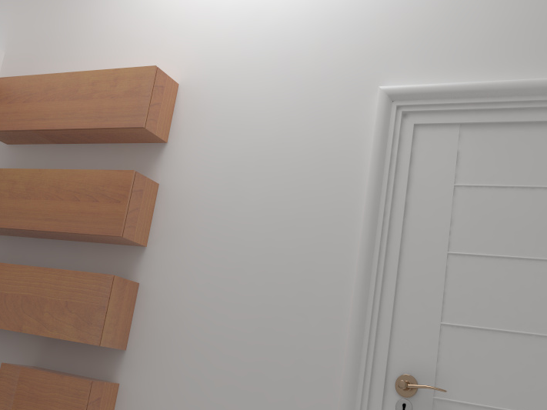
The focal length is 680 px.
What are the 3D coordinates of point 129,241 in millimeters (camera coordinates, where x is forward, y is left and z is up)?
(2453, 523, -134)

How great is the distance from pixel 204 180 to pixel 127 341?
0.64 metres

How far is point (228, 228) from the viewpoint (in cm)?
238

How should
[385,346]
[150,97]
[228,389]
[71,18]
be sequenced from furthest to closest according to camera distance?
1. [71,18]
2. [150,97]
3. [228,389]
4. [385,346]

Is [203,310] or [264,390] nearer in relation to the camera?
[264,390]

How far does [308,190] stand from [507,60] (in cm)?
73

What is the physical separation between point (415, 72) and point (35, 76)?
60.5 inches

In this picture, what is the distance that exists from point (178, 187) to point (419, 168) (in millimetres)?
889

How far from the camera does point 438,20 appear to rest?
7.47 feet

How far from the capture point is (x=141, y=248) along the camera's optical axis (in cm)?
251

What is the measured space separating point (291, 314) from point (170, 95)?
0.99 metres

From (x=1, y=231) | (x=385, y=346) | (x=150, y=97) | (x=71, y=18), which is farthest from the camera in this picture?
(x=71, y=18)

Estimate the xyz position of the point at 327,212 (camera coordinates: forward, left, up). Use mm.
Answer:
(2245, -175, -25)

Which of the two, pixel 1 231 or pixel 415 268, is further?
pixel 1 231

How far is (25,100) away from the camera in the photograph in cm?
276

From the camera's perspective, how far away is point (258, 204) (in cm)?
236

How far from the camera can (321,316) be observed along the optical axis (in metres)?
2.15

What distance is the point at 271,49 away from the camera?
2.52 metres

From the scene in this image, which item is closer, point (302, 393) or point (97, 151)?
point (302, 393)

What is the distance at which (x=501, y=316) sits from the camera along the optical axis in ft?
6.36

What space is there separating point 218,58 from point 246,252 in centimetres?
79

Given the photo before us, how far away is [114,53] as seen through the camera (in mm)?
2855

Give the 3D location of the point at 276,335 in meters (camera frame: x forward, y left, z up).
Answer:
(2.19, -0.01, -0.42)
